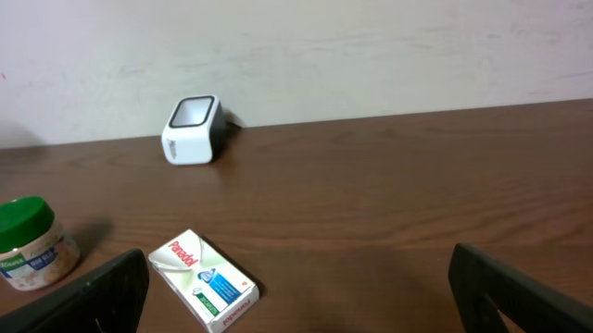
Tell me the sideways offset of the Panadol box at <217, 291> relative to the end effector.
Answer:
Left 6.7 centimetres
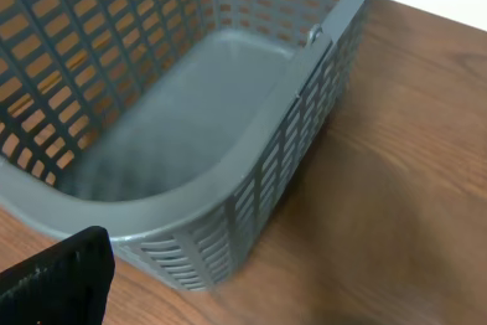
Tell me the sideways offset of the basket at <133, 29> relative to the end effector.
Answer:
Left 20.3 centimetres
